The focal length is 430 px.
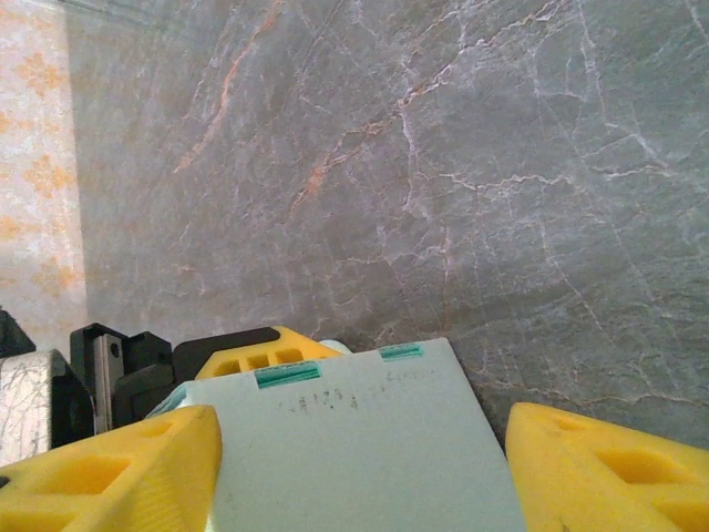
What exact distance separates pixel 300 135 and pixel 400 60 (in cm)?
7.2

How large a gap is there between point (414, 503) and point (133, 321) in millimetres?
432

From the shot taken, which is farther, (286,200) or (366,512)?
(286,200)

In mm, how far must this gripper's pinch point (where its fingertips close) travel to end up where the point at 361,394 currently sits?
41

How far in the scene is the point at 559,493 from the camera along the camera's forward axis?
71 mm

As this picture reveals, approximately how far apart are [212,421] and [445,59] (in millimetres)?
144

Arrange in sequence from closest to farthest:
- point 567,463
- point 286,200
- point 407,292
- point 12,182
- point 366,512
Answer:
point 567,463, point 366,512, point 407,292, point 286,200, point 12,182

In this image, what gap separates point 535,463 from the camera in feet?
0.263

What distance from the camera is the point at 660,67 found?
0.113 meters

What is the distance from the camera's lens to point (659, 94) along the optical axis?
0.113m

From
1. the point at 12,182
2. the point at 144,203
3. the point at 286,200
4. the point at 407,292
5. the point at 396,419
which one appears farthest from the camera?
the point at 12,182

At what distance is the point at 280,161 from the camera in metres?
0.241

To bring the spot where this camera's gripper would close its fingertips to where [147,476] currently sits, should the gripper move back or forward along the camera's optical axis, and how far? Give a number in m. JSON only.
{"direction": "back", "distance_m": 0.028}

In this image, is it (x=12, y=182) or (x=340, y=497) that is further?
(x=12, y=182)

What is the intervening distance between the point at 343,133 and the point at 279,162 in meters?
0.055

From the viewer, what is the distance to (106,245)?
1.706ft

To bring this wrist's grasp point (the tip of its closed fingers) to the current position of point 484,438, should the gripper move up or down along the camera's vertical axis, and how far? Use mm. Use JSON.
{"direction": "down", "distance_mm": 22}

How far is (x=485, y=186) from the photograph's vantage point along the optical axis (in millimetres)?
152

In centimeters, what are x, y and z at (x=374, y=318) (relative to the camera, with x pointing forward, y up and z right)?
(19.6, -2.5, 0.7)

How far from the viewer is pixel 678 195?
112 mm

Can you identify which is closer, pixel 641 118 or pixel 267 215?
pixel 641 118

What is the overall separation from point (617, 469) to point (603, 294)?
0.066 meters

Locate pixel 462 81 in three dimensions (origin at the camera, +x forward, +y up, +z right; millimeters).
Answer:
(155, 65, 37)

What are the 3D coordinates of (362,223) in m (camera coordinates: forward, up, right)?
(0.198, 0.018, 0.002)

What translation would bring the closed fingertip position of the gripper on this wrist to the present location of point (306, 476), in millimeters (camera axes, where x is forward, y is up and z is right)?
(14, -18, -14)

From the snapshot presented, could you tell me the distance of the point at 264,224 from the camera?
0.258 metres

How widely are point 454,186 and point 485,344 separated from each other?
5.9 cm
